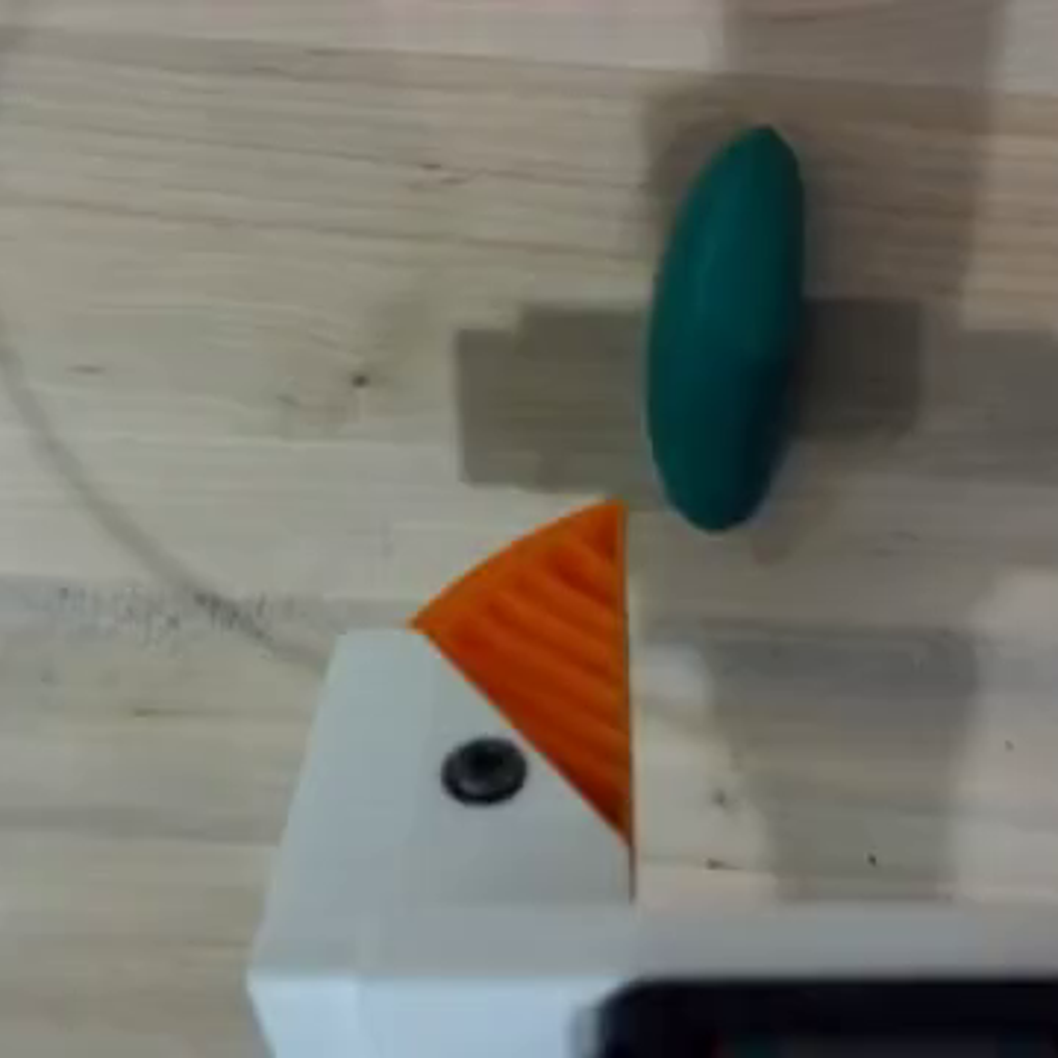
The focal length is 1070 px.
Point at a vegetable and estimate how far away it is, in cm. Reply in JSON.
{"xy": [724, 324], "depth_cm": 22.9}
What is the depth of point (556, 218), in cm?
25.1
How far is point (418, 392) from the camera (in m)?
0.265
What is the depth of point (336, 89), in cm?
24.3
